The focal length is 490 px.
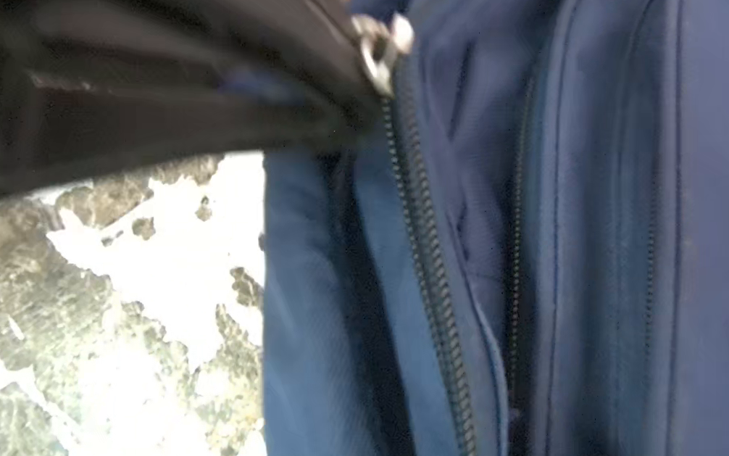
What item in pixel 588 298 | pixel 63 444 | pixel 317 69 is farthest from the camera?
pixel 63 444

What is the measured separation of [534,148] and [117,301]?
14.7cm

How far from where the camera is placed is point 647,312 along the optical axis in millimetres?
100

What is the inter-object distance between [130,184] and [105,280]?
32 millimetres

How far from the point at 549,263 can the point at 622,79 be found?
54 mm

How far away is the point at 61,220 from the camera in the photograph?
0.198 meters

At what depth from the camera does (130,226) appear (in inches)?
7.66

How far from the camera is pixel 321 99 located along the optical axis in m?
0.096

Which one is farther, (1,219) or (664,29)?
(1,219)

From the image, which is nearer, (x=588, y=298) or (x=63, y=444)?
(x=588, y=298)

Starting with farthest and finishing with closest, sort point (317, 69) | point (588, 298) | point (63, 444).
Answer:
point (63, 444) → point (588, 298) → point (317, 69)

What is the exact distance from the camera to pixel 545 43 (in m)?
0.127

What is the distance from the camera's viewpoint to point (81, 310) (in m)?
0.190

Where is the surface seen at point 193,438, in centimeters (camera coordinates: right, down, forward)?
(-5.1, 6.3, 17.6)

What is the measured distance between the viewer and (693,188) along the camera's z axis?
10.1 centimetres

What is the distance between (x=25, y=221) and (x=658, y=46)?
8.32 inches

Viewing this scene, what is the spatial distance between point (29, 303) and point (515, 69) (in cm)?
17.3

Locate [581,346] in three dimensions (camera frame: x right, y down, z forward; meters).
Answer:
(0.051, 0.026, 0.106)

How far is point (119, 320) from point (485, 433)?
0.472 ft

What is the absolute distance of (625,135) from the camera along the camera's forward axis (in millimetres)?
115

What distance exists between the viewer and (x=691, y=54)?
11.1 centimetres

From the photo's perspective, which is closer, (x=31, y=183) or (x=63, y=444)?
(x=31, y=183)

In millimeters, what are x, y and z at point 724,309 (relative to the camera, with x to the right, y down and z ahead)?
(81, 18, 95)
